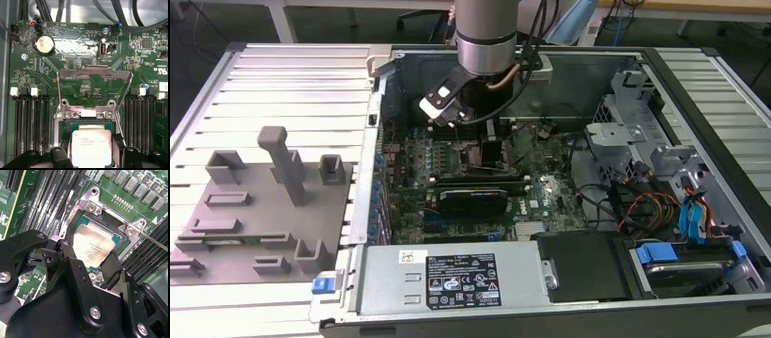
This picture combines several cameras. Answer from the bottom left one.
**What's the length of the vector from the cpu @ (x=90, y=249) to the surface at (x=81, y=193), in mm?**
56 mm

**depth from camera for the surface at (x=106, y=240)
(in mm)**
141 mm

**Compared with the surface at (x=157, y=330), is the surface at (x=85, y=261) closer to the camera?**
nope

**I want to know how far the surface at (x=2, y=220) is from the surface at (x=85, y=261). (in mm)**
103 mm

